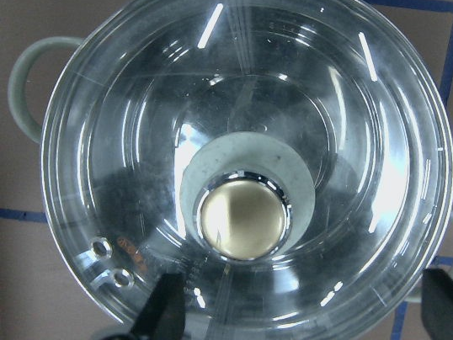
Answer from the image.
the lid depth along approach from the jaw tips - 39 mm
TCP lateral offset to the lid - left 23 mm
